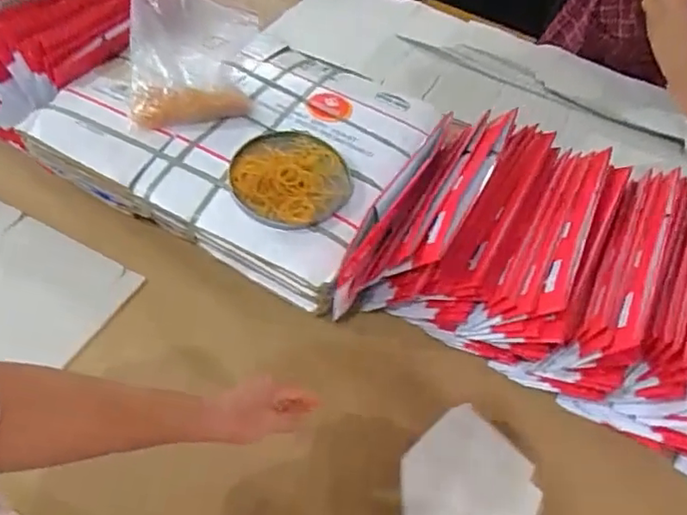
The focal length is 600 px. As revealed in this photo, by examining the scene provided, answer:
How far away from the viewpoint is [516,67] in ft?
4.10

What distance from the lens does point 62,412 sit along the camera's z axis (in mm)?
505

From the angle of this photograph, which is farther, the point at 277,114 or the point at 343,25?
the point at 343,25

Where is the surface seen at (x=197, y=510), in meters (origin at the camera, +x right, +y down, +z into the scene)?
(-0.159, 0.276, 0.652)

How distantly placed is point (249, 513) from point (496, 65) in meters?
1.00

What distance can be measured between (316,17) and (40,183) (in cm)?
71.8

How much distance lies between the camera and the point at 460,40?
126.7 cm

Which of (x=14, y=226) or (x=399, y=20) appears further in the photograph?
(x=399, y=20)

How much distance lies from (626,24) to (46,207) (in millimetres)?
1158

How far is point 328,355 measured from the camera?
820 mm

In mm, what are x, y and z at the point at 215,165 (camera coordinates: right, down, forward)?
(-177, -128, 829)

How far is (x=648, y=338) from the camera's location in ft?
2.15

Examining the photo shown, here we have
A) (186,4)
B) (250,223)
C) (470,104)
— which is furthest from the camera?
(470,104)

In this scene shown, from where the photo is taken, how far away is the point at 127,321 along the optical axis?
31.52 inches

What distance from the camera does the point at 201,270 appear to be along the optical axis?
843 mm

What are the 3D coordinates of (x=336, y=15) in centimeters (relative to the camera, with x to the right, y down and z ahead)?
(-1.5, -53.0, 130.4)

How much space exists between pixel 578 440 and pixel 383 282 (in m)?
0.36

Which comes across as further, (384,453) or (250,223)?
(250,223)

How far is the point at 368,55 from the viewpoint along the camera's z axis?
127.4 cm

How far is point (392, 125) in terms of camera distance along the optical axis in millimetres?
942

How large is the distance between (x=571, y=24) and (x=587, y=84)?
204mm

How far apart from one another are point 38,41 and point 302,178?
465 mm

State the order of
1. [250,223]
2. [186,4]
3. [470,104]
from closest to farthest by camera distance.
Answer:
[250,223], [186,4], [470,104]
